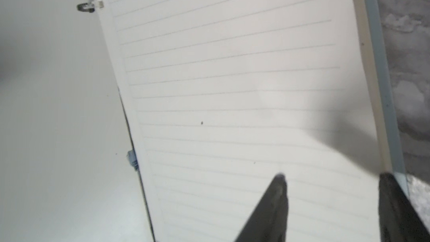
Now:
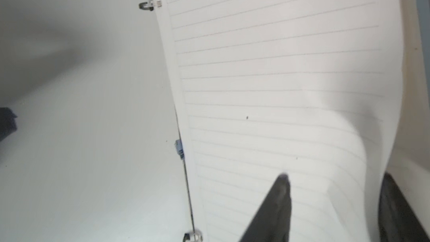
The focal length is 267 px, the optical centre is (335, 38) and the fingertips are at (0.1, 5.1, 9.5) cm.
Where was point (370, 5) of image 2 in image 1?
out of view
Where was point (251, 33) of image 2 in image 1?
[199, 32]
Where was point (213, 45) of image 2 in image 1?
[161, 46]
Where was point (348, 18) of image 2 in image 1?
[300, 13]
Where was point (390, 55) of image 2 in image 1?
[346, 50]
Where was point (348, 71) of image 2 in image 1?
[303, 68]
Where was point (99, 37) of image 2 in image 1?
[34, 43]
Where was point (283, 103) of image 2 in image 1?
[237, 105]
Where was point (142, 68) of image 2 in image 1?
[87, 76]
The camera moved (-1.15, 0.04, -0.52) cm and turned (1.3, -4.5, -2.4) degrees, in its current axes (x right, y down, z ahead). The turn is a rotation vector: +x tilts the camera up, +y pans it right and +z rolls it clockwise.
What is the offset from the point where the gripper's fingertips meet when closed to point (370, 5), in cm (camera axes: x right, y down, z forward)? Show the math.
Same point in image 1: out of view, so can't triangulate
Depth: about 10.9 cm
Right of the camera = (x - centre x) * depth / focal length = (370 - 335) * 10.9 / 267 = 1.4 cm
Down from the camera = (y - centre y) * depth / focal length = (5 - 38) * 10.9 / 267 = -1.3 cm
From the fingertips = (right, down, depth) - fingertips = (1.4, -1.3, 10.9) - (0.1, 5.1, 9.5) = (1.3, -6.4, 1.4) cm
Would closing now pinch that exact spot? no
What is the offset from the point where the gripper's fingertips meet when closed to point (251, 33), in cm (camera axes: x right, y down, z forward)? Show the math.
Same point in image 1: (199, 32)
Lens distortion: small
Corrected for the turn = (199, 32) rotated by (-1.3, 4.5, 2.4) degrees = (225, 33)
Parallax in x = 225 - 251 = -26 px
Pixels from centre = 225 - 335 = -110 px
Depth = (focal length * move right - pixels from centre * move ahead) / parallax = (267 * (-1.15) - (-110) * (-0.52)) / (-26) = (-307.05 - 57.2) / (-26) = -364.25 / (-26) = 14.0 cm
Right of the camera = (x - centre x) * depth / focal length = (251 - 335) * 14.0 / 267 = -4.4 cm
Down from the camera = (y - centre y) * depth / focal length = (33 - 38) * 14.0 / 267 = -0.3 cm
From the fingertips = (right, down, depth) - fingertips = (-4.4, -0.3, 14.0) - (0.1, 5.1, 9.5) = (-4.5, -5.4, 4.5) cm
Would closing now pinch that exact spot? no
